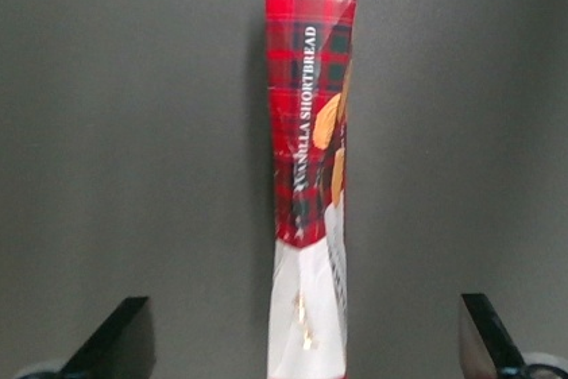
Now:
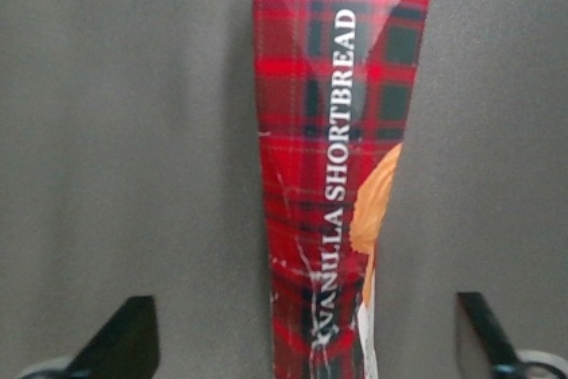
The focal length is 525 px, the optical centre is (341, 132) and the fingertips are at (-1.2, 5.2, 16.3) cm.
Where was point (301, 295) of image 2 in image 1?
[289, 167]
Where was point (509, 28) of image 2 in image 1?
[429, 33]
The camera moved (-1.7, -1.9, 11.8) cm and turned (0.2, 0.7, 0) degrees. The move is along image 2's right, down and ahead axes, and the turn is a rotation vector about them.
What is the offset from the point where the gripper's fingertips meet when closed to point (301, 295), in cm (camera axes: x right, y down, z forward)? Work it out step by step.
Same point in image 1: (289, 167)
Lens distortion: small
Corrected for the turn = (289, 167) rotated by (-0.2, -0.7, 0) degrees = (283, 169)
Shift in y = 169 - 295 = -126 px
Pixels from centre = 169 - 132 = 37 px
Depth = (focal length × move down - pixels from centre × move ahead) / shift = (525 × (-1.9) - 37 × 11.8) / (-126) = (-997.5 - 436.6) / (-126) = -1434.1 / (-126) = 11.4 cm
Right of the camera = (x - centre x) × depth / focal length = (301 - 341) × 11.4 / 525 = -0.9 cm
Down from the camera = (y - centre y) × depth / focal length = (295 - 132) × 11.4 / 525 = 3.5 cm
Offset = (right, down, depth) - fingertips = (-0.9, 3.5, 11.4) - (-1.2, 5.2, 16.3) = (0.3, -1.7, -4.9) cm
Would the fingertips close on that exact spot? no
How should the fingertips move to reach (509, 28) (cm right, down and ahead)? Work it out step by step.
Same point in image 1: (429, 33)
Lens distortion: small
Corrected for the turn = (429, 33) rotated by (-0.2, -0.7, 0) degrees = (422, 35)
Shift in x = 422 - 509 = -87 px
Pixels from centre = 422 - 341 = 81 px
Depth = (focal length × move right - pixels from centre × move ahead) / shift = (525 × (-1.7) - 81 × 11.8) / (-87) = (-892.5 - 955.8) / (-87) = -1848.3 / (-87) = 21.2 cm
Right of the camera = (x - centre x) × depth / focal length = (509 - 341) × 21.2 / 525 = 6.8 cm
Down from the camera = (y - centre y) × depth / focal length = (28 - 132) × 21.2 / 525 = -4.2 cm
Offset = (right, down, depth) - fingertips = (6.8, -4.2, 21.2) - (-1.2, 5.2, 16.3) = (8.0, -9.4, 4.9) cm
Would the fingertips close on that exact spot? no
